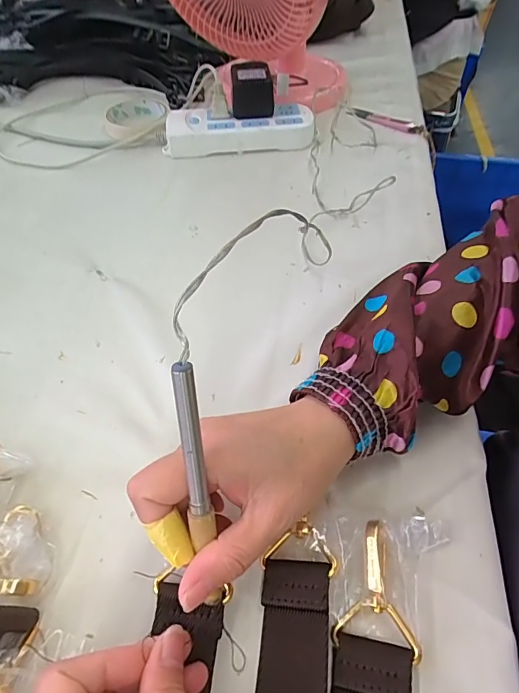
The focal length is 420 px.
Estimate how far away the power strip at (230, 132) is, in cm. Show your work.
Opposite edges: (165, 134), (314, 128)
Physical size: about 18.9 cm
Size in pixels = sqrt((314 - 165)^2 + (134 - 128)^2) = 149 px
Distance = focal length * physical size / size in pixels = 420 * 18.9 / 149 = 53.3 cm
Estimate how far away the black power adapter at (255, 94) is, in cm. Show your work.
Opposite edges: (252, 61), (252, 119)
Physical size: about 7.2 cm
Size in pixels = 119 - 61 = 58 px
Distance = focal length * physical size / size in pixels = 420 * 7.2 / 58 = 52.1 cm
